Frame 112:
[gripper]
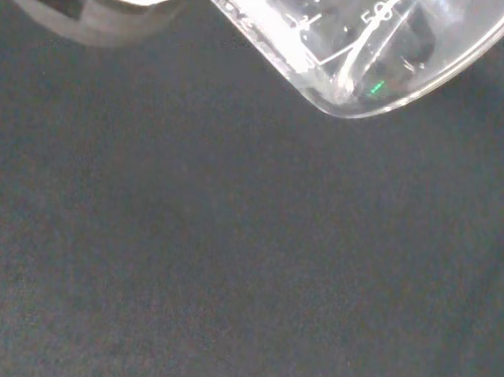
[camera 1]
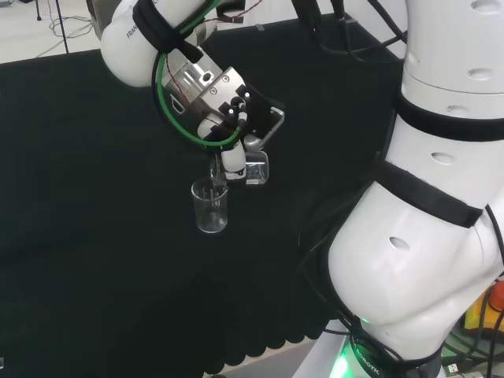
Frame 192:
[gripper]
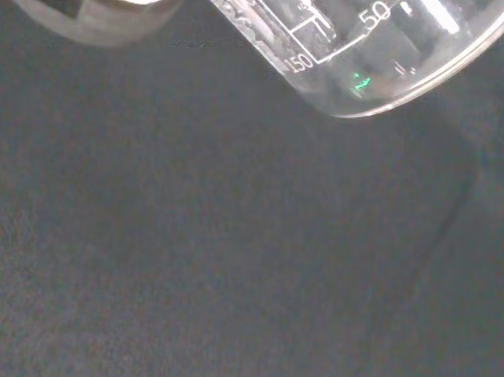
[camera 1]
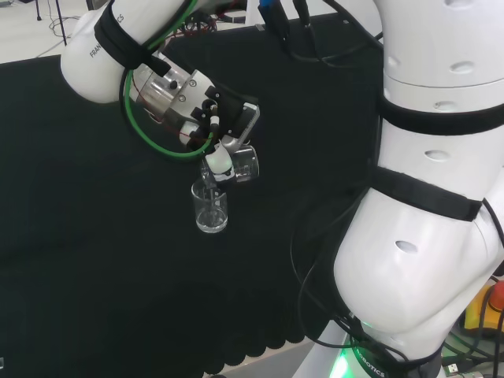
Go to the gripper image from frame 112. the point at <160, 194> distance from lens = 10 in
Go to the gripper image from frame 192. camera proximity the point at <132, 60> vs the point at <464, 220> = the point at <132, 60>
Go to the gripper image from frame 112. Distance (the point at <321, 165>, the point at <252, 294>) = 3 in
